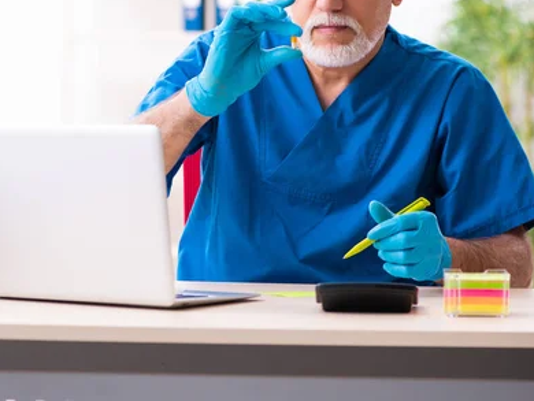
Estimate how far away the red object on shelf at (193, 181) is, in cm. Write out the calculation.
Endpoints: (189, 156), (187, 220)
True span ≈ 13.0 cm
Span in the image = √((189 - 187)² + (220 - 156)²) = 64 px
Focal length ≈ 2050 px
Distance from the camera = focal length × true span / span in the image = 2050 × 13.0 / 64 = 416.4 cm
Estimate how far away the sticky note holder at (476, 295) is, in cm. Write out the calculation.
Endpoints: (443, 291), (509, 291)
True span ≈ 10.6 cm
Span in the image = 509 - 443 = 66 px
Distance from the camera = focal length × true span / span in the image = 2050 × 10.6 / 66 = 329.2 cm
